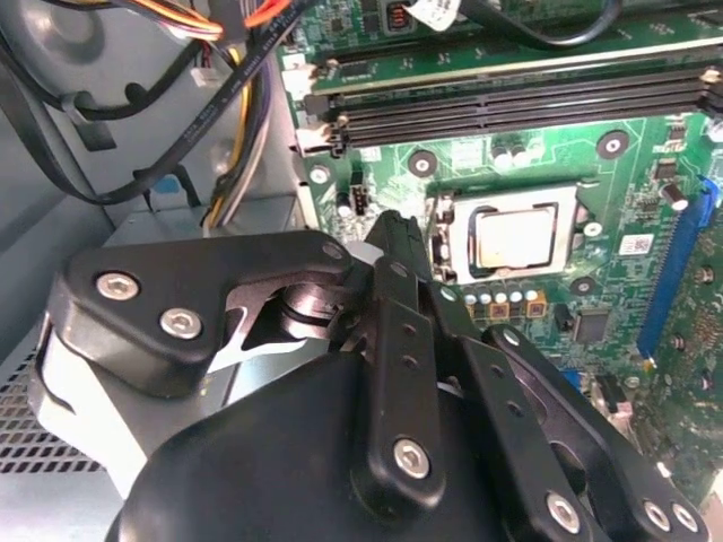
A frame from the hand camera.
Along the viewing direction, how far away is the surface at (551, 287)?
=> Approximately 8.8 in
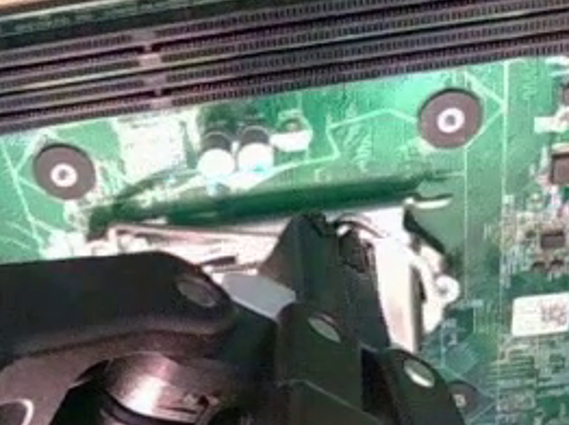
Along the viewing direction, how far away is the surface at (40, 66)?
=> Approximately 6.0 in
